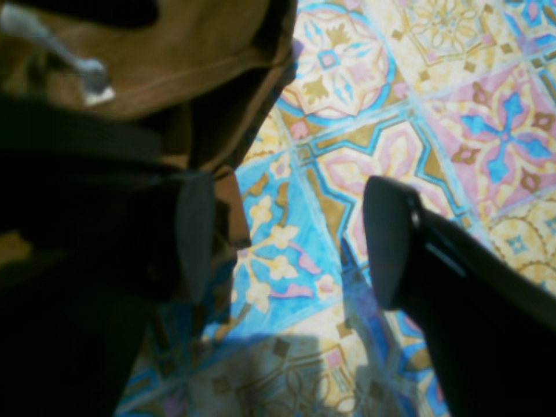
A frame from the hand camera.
<question>So how far away from us is the spot at <251, 153> in this picture? [centimeters]</question>
<answer>Depth: 17 cm.</answer>
<question>Need depth of the spot at <298, 206> from the camera. [centimeters]</question>
<answer>17 cm.</answer>
<question>Taking depth into account, what's the distance between the spot at <298, 206> and the spot at <270, 285>? [centimeters]</question>
<answer>Around 4 cm, point to point.</answer>
<question>Depth to the spot at <226, 217>, please. [centimeters]</question>
<answer>I'd say 16 cm.</answer>
<question>Which one is deeper in the image, the spot at <275, 230> or the spot at <511, 54>?</question>
<answer>The more distant is the spot at <511, 54>.</answer>
<question>Camera-to-spot at <341, 339> range? [centimeters]</question>
<answer>16 cm or so.</answer>
<question>Determine the distance from the spot at <341, 339> to the spot at <226, 217>. [centimeters]</question>
<answer>Close to 8 cm.</answer>
